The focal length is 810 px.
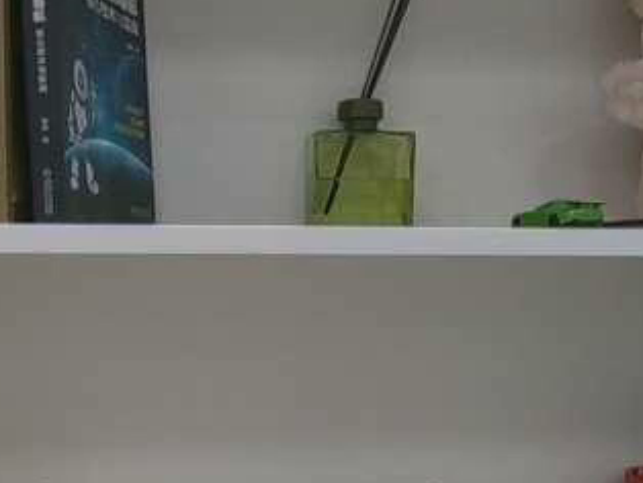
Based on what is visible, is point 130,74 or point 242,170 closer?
point 130,74

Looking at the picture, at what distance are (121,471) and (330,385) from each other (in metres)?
0.215

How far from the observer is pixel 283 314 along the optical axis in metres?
0.762

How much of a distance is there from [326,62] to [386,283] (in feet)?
0.698

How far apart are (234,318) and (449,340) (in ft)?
0.689

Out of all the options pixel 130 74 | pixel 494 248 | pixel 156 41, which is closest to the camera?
pixel 494 248

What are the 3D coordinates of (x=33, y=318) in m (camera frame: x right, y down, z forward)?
(-0.263, 0.069, 0.708)

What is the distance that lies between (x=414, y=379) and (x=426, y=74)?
11.35 inches

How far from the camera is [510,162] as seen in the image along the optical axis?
814mm

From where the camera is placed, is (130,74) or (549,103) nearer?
(130,74)

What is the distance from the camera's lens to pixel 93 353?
72.0 cm

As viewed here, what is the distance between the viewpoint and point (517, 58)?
0.815 m

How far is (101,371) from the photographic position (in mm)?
722

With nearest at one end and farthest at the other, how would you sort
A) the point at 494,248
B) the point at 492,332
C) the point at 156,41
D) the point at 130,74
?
the point at 494,248 → the point at 130,74 → the point at 156,41 → the point at 492,332

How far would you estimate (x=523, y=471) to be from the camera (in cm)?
81.7

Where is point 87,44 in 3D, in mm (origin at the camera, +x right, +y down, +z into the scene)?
(-175, -147, 599)

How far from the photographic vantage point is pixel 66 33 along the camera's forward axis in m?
0.558

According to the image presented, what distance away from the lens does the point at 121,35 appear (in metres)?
0.672

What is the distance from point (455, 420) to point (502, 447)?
56 millimetres

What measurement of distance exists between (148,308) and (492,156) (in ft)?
1.170

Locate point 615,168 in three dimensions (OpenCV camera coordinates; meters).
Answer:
(0.279, -0.067, 0.838)

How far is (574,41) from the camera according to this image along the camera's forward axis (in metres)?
0.827

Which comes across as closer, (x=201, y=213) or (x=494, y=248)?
(x=494, y=248)
